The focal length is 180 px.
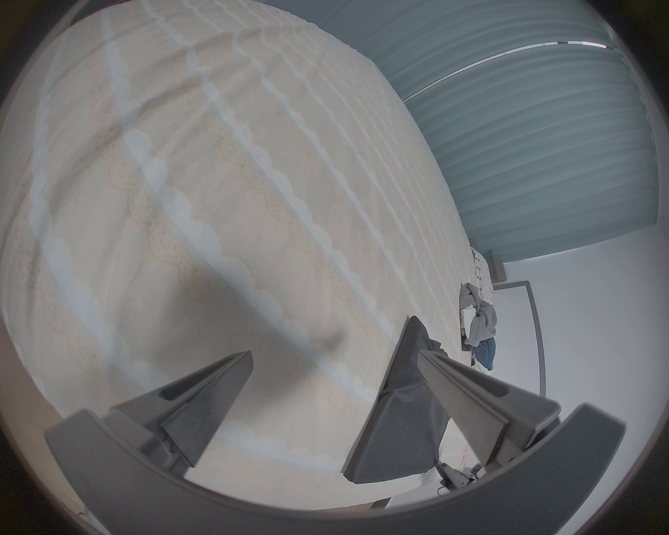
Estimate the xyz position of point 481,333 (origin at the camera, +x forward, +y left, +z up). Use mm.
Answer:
(448, -462, -204)

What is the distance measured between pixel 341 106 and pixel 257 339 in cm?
34.4

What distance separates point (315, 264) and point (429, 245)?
1.040 ft

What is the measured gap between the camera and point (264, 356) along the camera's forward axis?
0.336 ft

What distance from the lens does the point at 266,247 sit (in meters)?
0.120

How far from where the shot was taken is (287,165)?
14.5cm

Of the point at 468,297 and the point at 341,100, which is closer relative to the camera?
the point at 341,100

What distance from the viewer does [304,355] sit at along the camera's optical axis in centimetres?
12.3

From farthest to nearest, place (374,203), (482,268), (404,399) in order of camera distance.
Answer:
(482,268), (374,203), (404,399)

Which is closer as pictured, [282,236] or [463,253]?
[282,236]

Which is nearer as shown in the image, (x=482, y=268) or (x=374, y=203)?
(x=374, y=203)

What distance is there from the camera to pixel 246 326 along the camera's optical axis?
3.92 inches

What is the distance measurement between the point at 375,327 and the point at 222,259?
0.519 ft

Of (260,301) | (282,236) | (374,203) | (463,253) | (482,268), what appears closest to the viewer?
(260,301)

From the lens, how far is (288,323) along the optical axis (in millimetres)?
120

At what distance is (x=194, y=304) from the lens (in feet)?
0.267

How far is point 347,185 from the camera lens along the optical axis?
0.652 ft

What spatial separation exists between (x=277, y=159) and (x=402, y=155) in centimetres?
37.8

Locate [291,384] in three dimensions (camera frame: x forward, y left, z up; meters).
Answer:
(0.110, 0.028, -0.080)

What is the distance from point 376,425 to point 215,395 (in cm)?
16.5

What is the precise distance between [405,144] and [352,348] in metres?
0.560

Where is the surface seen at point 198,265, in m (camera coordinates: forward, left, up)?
(0.086, 0.075, 0.001)

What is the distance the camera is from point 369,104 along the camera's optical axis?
1.081ft
